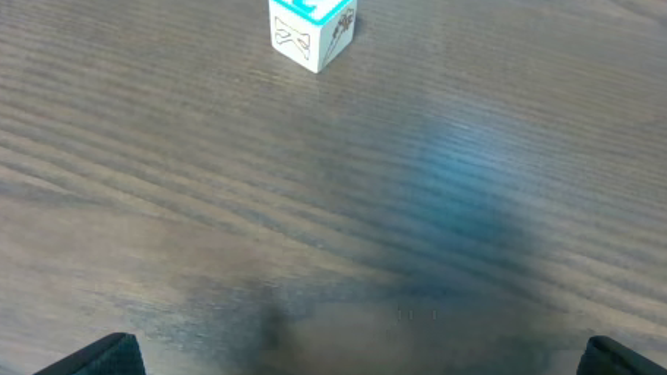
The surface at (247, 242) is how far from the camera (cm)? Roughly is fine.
Close to 19 cm.
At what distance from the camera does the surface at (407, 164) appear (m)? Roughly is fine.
Somewhere near 0.21 m.
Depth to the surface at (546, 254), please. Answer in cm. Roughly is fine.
Somewhere near 19 cm.
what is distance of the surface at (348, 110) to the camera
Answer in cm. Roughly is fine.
Roughly 22 cm.
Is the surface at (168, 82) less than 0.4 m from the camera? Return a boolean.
true
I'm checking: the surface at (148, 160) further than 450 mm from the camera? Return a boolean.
false
